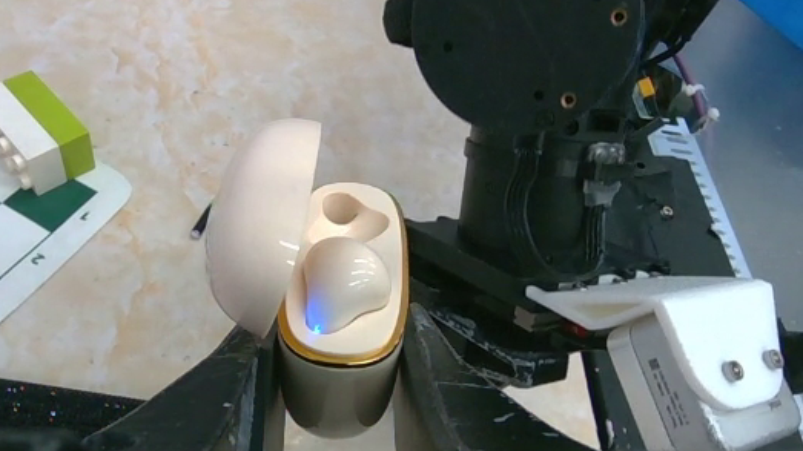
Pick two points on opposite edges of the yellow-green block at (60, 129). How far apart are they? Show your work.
Real span ≈ 7.0 cm
Edges: (22, 74), (88, 170)
Apparent span = √((88 - 22)² + (170 - 74)²) = 116 px
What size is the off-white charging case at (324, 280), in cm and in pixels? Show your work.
Real span ≈ 4.9 cm
Edges: (240, 150), (392, 384)
Apparent span = √((392 - 240)² + (384 - 150)²) = 279 px
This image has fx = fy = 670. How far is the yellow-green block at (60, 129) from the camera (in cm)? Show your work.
Distance = focal length × real span / apparent span = 670 × 7.0 / 116 = 40.4 cm
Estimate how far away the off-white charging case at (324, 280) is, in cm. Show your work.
Distance = focal length × real span / apparent span = 670 × 4.9 / 279 = 11.8 cm
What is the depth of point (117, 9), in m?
0.498
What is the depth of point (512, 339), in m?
0.234
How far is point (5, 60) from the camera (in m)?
0.448
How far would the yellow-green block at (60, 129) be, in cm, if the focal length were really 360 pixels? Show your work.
Distance = focal length × real span / apparent span = 360 × 7.0 / 116 = 21.7 cm
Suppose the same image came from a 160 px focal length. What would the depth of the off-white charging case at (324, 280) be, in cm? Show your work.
Distance = focal length × real span / apparent span = 160 × 4.9 / 279 = 2.8 cm
